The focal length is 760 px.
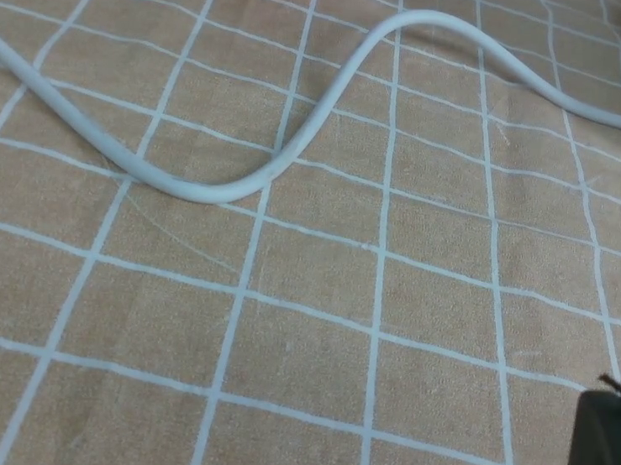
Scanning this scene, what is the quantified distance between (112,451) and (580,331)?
18.0 cm

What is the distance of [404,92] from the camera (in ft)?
1.200

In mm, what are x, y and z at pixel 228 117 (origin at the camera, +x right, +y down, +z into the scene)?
(-33, -47, 312)

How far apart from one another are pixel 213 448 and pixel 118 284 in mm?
62

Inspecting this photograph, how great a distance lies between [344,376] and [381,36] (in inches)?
7.94

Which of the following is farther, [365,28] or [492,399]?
[365,28]

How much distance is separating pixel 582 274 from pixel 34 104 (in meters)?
0.225

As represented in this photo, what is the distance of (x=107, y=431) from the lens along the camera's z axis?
20.5 centimetres

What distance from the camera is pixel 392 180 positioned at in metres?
0.316

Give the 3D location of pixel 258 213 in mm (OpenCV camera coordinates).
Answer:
(-19, -7, 279)

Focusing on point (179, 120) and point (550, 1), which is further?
point (550, 1)

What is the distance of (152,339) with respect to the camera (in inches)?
8.98

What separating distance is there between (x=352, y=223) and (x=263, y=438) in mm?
101

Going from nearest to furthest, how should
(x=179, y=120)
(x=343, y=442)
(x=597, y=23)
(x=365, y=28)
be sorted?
(x=343, y=442)
(x=179, y=120)
(x=365, y=28)
(x=597, y=23)

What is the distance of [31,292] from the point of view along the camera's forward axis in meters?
0.228

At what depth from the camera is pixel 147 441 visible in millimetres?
205

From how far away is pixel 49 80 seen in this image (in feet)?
0.979

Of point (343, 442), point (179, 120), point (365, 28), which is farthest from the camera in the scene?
point (365, 28)

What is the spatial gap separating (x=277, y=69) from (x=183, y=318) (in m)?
0.152

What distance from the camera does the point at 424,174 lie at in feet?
1.070

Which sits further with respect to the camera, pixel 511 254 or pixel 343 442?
pixel 511 254

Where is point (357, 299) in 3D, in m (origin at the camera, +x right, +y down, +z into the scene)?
(0.017, 0.023, 0.265)

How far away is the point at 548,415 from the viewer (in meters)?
0.257
